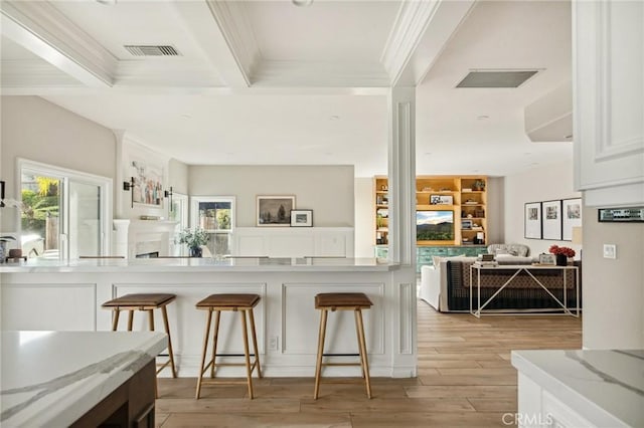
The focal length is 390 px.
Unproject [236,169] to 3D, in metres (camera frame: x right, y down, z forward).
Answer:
(-1.86, -0.98, 8.49)

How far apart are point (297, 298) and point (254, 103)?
2202mm

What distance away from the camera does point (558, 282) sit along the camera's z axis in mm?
5531

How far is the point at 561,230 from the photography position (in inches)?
310

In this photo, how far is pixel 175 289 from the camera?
3281 millimetres

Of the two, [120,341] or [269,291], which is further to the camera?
[269,291]

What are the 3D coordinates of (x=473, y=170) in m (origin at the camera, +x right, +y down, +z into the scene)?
(3.57, -1.03, 9.17)

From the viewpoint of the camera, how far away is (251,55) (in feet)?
9.81

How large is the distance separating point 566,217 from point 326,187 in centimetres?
487

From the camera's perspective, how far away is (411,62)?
2773mm

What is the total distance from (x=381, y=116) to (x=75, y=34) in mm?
3136

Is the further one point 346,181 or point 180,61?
point 346,181

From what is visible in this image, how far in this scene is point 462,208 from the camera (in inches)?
411

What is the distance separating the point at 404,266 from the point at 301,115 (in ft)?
7.69

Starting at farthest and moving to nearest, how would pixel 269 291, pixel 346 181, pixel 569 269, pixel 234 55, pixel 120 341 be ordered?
pixel 346 181 → pixel 569 269 → pixel 269 291 → pixel 234 55 → pixel 120 341

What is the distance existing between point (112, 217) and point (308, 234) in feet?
13.3

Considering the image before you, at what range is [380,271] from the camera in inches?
128

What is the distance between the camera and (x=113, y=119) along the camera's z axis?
15.6 feet

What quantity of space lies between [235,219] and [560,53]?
6.77 meters

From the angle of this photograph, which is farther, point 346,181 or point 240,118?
point 346,181

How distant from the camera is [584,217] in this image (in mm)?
3789

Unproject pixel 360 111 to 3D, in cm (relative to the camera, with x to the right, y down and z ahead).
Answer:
(45, -119, 449)

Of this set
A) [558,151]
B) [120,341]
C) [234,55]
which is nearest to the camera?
[120,341]
